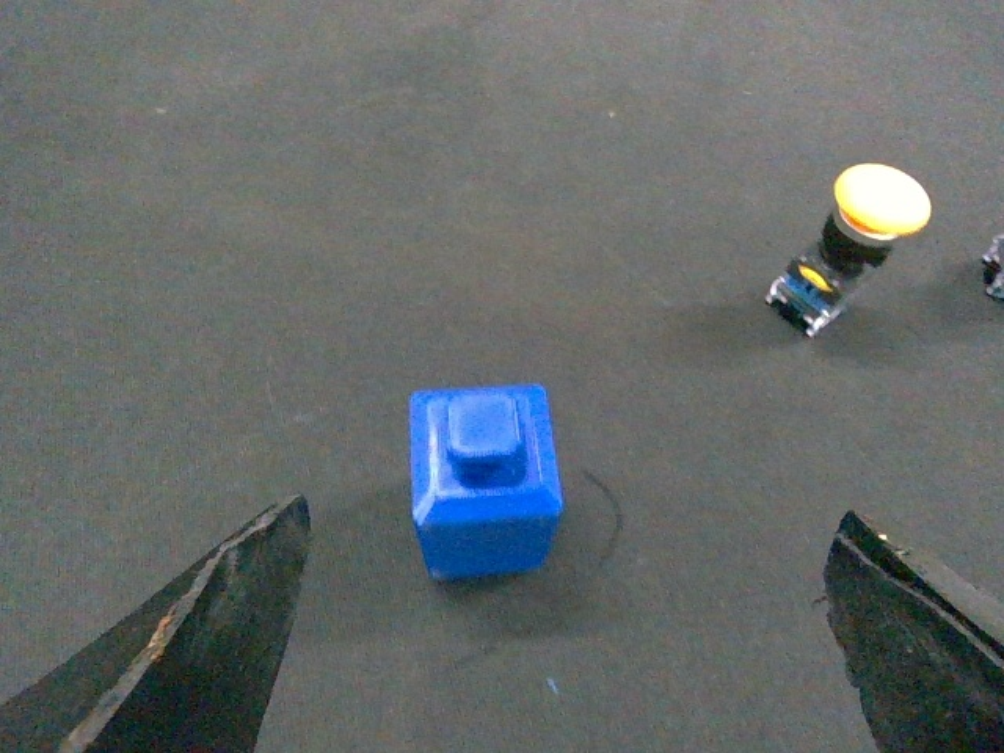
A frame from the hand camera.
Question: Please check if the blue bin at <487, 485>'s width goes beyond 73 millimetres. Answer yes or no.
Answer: No

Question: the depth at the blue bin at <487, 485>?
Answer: 190 millimetres

